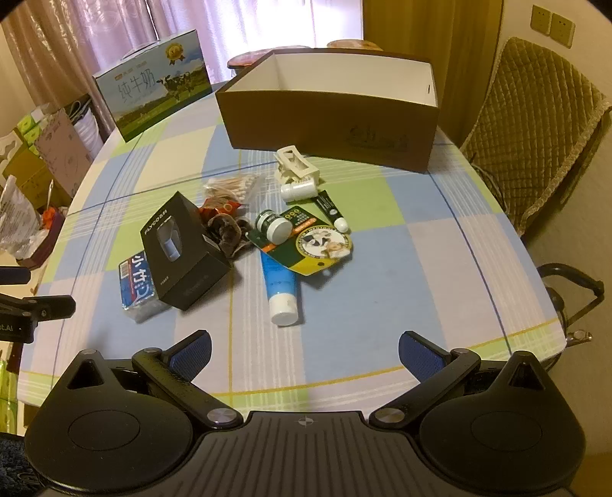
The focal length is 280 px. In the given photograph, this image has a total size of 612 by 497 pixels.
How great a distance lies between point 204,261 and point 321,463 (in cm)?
26.3

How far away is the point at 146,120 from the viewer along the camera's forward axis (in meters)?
0.576

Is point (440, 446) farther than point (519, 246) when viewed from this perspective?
No

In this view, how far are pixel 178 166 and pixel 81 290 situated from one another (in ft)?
0.931

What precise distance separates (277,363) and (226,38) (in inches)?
63.72

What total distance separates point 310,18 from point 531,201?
1.362 meters

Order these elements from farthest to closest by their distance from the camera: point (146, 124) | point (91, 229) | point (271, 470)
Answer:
point (146, 124) > point (91, 229) > point (271, 470)

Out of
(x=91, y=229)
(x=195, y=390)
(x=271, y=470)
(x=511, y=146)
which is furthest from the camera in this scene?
(x=511, y=146)

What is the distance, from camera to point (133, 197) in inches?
17.89

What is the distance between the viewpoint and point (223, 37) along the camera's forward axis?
3.699 feet

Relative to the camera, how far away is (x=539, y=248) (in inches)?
28.70

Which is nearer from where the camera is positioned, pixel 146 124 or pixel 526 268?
pixel 526 268

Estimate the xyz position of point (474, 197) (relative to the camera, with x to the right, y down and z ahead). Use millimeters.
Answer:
(255, -102, 369)

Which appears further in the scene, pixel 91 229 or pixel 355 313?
pixel 91 229

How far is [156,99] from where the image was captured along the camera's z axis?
0.556 metres

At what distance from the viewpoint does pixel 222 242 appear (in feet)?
1.094

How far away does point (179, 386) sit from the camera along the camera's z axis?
0.223 feet

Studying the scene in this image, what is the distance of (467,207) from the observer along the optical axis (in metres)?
0.359

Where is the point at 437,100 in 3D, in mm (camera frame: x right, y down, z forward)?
(191, -238, 332)

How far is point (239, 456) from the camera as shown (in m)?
0.044

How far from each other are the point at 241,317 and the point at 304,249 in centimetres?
10.4

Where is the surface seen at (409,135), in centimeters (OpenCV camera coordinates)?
(14.5, -18.2, 35.3)

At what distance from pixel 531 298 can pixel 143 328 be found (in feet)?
1.569
